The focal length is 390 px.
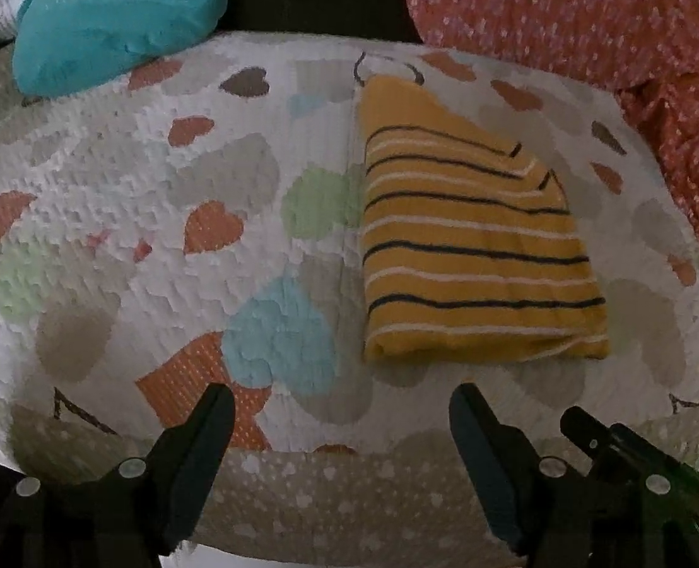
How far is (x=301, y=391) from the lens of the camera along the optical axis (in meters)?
0.258

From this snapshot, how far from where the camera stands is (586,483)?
66mm

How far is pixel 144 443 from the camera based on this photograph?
0.768 ft

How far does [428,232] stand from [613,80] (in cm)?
67.4

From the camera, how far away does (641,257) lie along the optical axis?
376mm

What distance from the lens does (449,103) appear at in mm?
478

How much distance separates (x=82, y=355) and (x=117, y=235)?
0.391 ft

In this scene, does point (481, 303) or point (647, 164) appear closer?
point (481, 303)

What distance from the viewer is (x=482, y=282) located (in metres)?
0.267

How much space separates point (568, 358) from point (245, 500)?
28.0 centimetres

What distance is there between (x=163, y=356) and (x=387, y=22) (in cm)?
63.6

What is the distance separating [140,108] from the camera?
42.8 centimetres

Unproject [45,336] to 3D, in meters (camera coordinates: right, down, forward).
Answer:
(-0.253, 0.043, 0.249)

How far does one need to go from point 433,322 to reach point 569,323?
4.35 inches

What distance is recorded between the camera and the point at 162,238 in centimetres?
31.3

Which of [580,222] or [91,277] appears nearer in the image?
[91,277]

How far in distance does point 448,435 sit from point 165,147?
40.7cm

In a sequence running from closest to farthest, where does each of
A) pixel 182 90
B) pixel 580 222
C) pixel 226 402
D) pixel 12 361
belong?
1. pixel 226 402
2. pixel 12 361
3. pixel 580 222
4. pixel 182 90

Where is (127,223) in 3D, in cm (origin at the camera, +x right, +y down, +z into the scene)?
(-20.9, -5.7, 32.0)

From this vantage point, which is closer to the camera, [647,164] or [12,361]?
[12,361]

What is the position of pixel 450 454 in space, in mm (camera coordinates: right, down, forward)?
(71, 118, 246)

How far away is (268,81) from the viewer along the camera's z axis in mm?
472

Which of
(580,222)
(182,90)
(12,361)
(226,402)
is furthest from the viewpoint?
(182,90)
